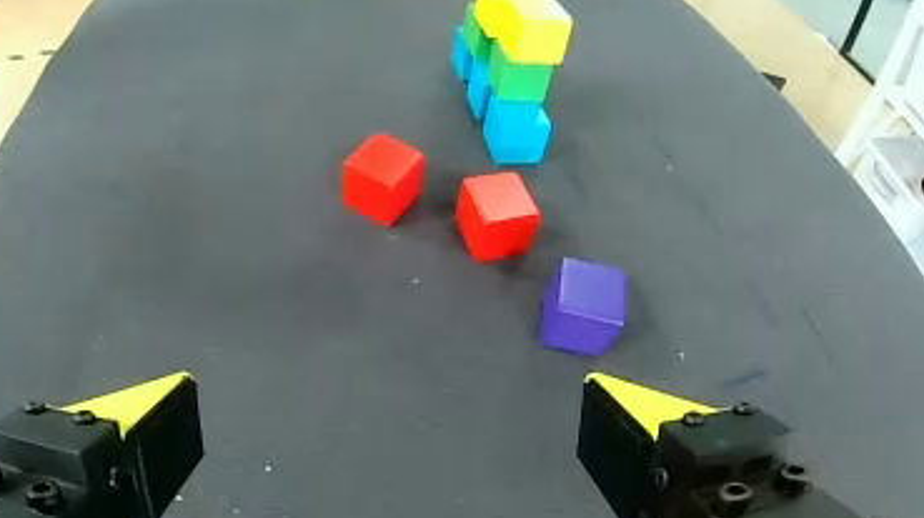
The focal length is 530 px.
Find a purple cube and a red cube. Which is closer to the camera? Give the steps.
Purple cube: at (584, 301), depth ≈ 20.8 cm
Red cube: at (384, 171), depth ≈ 25.5 cm
Comparison: 20.8 < 25.5
Closer to the camera: purple cube
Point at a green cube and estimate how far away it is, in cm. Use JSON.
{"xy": [519, 83], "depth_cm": 29.1}
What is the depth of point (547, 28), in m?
0.268
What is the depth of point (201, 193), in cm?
27.3
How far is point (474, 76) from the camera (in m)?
0.342
